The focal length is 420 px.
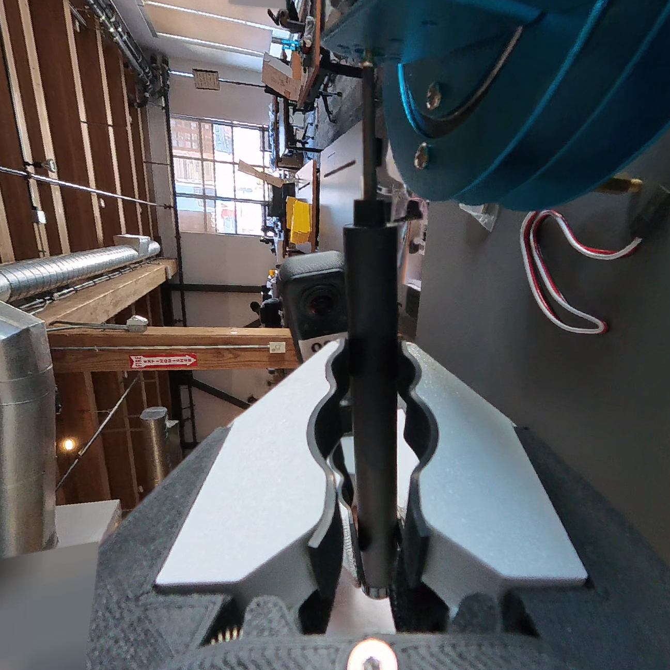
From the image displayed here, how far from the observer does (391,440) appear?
0.141 m

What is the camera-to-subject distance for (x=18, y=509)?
2.496 m

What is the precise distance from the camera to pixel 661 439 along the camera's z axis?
119 mm

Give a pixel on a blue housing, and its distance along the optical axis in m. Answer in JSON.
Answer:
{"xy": [555, 44], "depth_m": 0.067}

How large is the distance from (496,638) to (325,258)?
9.18 inches

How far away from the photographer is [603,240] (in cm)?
14.7

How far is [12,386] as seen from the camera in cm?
236.3

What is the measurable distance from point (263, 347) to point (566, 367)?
3285mm

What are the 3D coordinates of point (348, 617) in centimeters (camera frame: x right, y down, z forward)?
(1.4, 24.6, 33.7)

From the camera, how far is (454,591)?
0.211 ft

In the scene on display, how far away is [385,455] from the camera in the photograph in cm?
14.2

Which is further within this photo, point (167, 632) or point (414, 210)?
point (414, 210)

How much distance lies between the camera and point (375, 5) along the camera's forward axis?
3.05 inches

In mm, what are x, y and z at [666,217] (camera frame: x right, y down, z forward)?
(104, -36, 123)

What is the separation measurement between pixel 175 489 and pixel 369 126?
10.0 cm

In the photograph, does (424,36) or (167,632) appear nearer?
(167,632)

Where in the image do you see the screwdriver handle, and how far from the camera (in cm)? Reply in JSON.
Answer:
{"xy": [367, 269], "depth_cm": 12.2}

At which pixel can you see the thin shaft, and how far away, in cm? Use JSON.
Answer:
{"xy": [369, 125], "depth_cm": 11.6}
